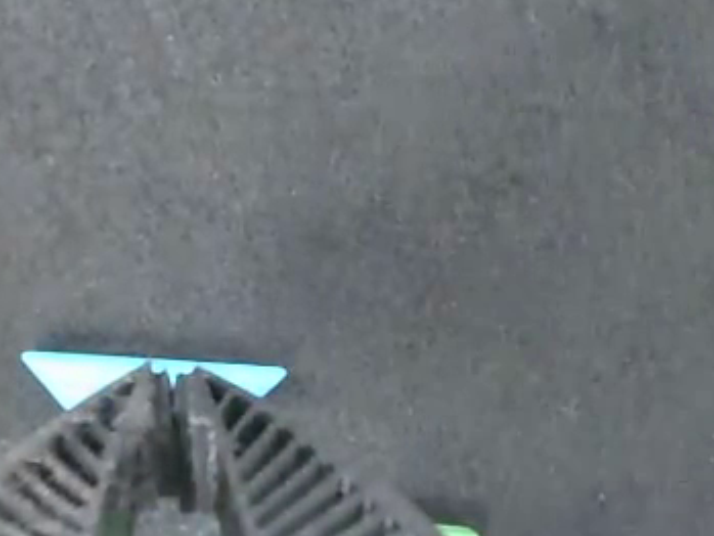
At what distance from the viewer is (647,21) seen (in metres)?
0.19

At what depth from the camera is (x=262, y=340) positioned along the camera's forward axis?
0.575 ft

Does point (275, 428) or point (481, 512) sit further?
point (481, 512)

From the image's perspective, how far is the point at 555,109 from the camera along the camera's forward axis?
0.613 feet

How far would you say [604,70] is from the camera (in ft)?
0.62

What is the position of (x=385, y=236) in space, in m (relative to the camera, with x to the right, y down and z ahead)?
(0.005, -0.006, 0.180)

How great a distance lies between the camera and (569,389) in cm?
18.4

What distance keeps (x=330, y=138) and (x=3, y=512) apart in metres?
0.10

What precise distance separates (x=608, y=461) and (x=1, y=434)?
0.377ft

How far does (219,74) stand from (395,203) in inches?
1.65

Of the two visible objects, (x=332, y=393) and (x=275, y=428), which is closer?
(x=275, y=428)

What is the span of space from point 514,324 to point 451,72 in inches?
1.98

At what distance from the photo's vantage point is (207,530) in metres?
0.17

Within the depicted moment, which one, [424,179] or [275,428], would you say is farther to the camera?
[424,179]

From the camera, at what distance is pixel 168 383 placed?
12.9 centimetres

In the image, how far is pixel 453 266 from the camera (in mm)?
182

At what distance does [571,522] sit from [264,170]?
0.09 metres

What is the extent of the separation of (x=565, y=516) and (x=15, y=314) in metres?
0.11

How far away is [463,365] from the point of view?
181 millimetres

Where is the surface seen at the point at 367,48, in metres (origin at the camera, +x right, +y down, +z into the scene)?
(0.002, -0.043, 0.182)

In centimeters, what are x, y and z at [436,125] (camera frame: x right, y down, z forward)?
(1.5, -2.8, 18.3)
